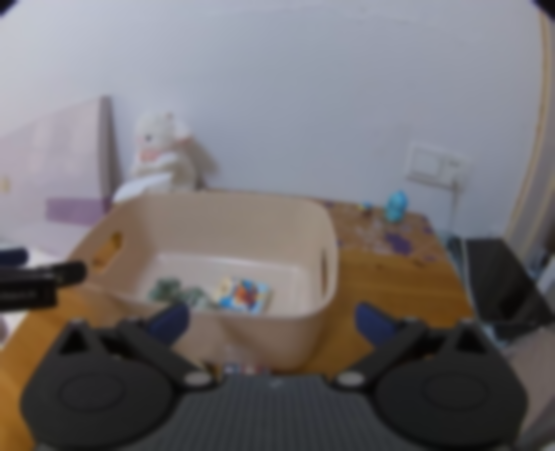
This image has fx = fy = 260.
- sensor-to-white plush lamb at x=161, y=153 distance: 50.5 centimetres.
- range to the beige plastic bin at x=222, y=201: 35.9 centimetres.
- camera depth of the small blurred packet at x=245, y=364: 24.6 centimetres.
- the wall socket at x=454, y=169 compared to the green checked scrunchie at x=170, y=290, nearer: The green checked scrunchie.
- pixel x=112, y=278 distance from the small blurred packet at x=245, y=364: 22.2 centimetres.
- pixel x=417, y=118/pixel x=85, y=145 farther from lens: Pixel x=85, y=145.
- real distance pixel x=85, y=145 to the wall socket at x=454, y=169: 97.1 centimetres.
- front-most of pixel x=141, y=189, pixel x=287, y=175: Pixel x=141, y=189.
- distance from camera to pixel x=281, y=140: 55.4 centimetres.
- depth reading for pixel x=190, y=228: 38.5 centimetres.
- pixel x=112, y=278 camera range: 31.3 centimetres.
